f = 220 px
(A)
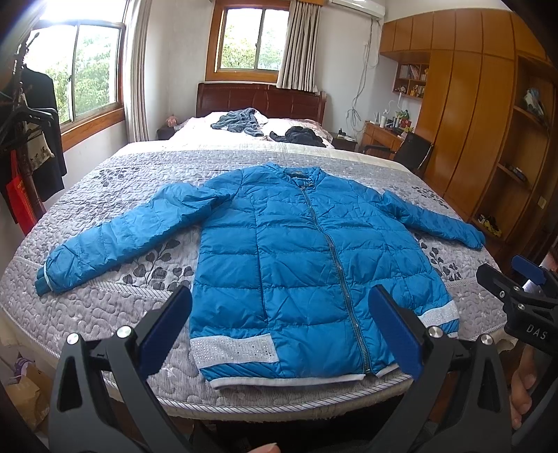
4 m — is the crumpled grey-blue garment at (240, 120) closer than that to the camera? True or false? True
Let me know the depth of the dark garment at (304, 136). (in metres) 1.08
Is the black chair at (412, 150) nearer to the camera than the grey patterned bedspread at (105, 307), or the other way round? grey patterned bedspread
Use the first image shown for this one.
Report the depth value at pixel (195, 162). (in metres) 0.67
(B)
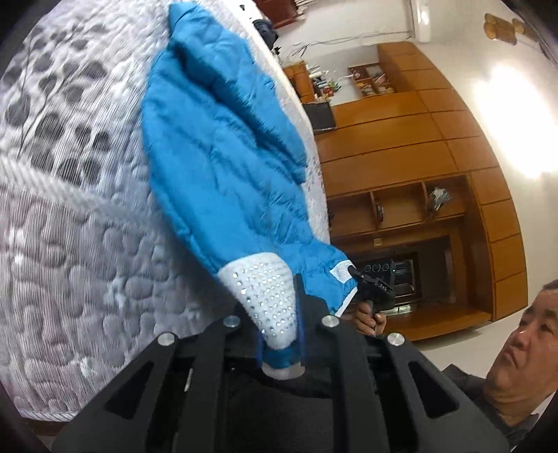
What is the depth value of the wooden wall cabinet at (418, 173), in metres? 1.62
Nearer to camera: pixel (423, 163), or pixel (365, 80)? pixel (423, 163)
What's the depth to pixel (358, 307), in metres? 0.46
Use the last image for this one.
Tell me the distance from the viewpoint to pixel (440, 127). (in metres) 1.57
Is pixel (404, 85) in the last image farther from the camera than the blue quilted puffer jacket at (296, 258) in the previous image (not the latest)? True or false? True
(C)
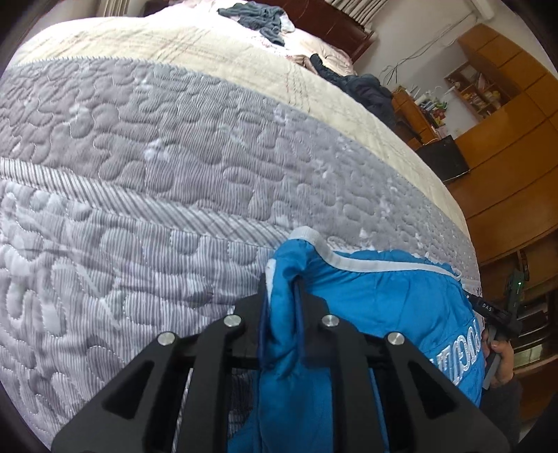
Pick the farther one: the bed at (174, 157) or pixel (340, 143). pixel (340, 143)
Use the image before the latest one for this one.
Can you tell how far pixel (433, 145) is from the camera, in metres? 1.59
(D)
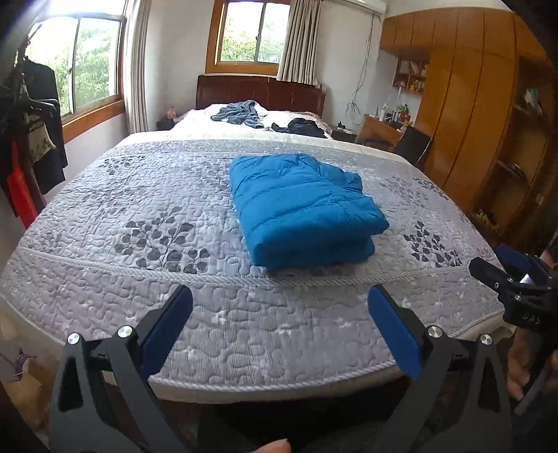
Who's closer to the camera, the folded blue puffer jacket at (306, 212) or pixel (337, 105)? folded blue puffer jacket at (306, 212)
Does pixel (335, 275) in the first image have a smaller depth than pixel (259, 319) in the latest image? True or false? False
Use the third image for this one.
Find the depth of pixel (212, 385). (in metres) 0.05
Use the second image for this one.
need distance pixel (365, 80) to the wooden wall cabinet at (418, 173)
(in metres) 2.07
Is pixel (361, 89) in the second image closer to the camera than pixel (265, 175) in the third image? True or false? False
